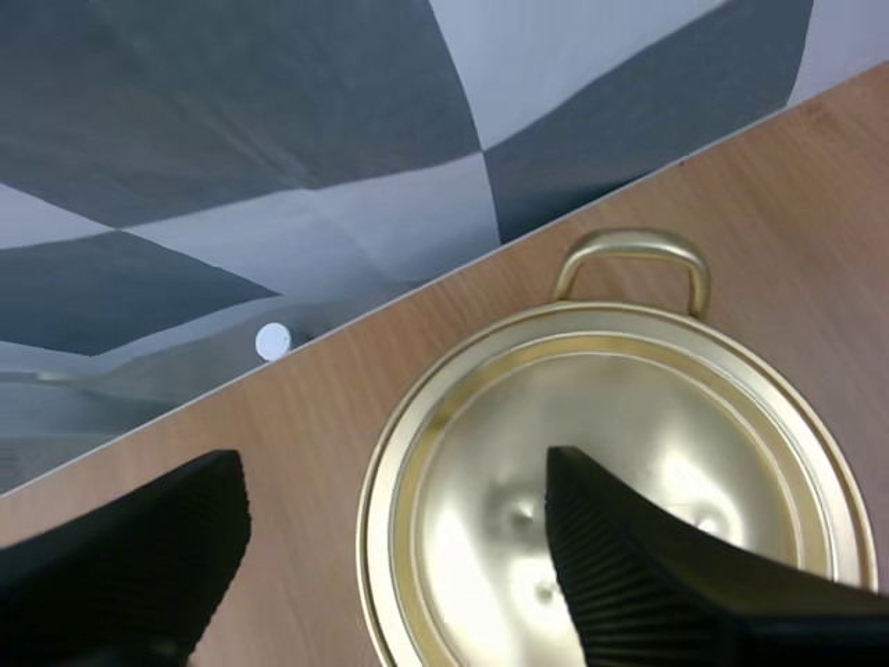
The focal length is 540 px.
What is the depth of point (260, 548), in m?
0.28
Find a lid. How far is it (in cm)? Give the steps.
Position in the image: (677, 409)
Edges: (361, 506), (798, 394)
Apparent span = √((798 − 361)² + (506 − 394)²) = 451 px
True span ≈ 16.0 cm
Distance from the camera = focal length × true span / apparent span = 540 × 16.0 / 451 = 19.2 cm
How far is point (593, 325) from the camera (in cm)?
20.1
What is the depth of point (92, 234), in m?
0.23
